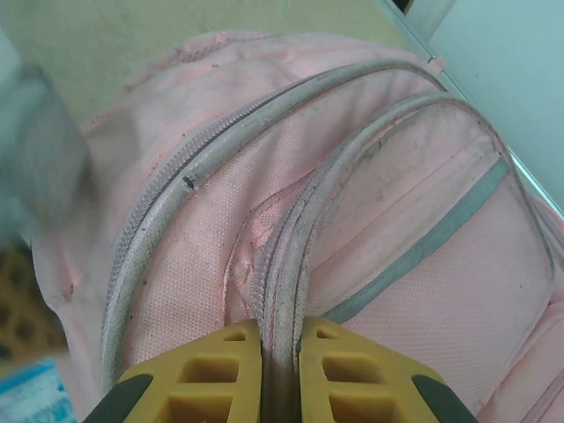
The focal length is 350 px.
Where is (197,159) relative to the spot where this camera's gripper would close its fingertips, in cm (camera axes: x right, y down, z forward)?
(-2.4, -4.8, 0.7)

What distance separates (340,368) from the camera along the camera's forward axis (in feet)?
0.237

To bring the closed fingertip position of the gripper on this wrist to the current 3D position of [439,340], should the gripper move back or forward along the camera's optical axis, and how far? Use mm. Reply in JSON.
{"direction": "forward", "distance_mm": 84}

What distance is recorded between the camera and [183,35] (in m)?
0.401

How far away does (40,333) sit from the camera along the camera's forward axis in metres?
0.143

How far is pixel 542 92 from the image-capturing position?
430 mm

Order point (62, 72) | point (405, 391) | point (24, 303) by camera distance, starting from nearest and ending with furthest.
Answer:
point (405, 391) → point (24, 303) → point (62, 72)

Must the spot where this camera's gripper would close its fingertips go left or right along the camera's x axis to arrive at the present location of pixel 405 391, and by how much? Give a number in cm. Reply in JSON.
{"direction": "right", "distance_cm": 2.1}

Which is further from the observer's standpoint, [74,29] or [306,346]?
[74,29]

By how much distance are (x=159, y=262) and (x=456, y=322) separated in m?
0.164

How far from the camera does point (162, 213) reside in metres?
0.095

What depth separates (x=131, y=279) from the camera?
9.3 cm

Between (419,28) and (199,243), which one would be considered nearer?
(199,243)

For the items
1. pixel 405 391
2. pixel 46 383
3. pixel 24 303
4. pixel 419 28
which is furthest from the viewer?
pixel 419 28

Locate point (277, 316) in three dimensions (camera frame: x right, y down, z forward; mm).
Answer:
(-1, 24, 77)

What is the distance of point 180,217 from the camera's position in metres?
0.099

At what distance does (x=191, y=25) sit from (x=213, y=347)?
0.427 m

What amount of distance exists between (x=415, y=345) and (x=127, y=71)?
0.366 meters

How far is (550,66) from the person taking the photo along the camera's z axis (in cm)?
41.5

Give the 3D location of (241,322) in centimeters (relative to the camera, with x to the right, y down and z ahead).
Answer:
(-1.0, 2.8, 8.7)

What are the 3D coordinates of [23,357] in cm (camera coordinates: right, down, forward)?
(-9.8, 5.7, 13.2)

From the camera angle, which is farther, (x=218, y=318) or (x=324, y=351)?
(x=218, y=318)

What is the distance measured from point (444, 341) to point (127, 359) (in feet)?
0.513

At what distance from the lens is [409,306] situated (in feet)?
0.553

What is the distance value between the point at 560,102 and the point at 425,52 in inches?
6.83

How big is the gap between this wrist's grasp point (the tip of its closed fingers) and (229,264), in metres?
0.025
